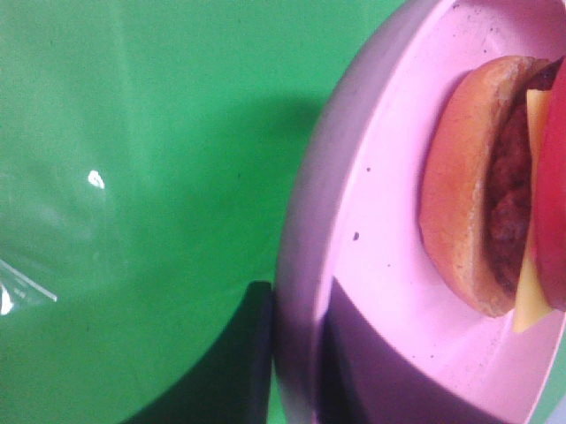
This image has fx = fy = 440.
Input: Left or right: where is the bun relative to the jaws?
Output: Right.
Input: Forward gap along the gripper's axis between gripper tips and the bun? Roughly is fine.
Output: 38 mm.
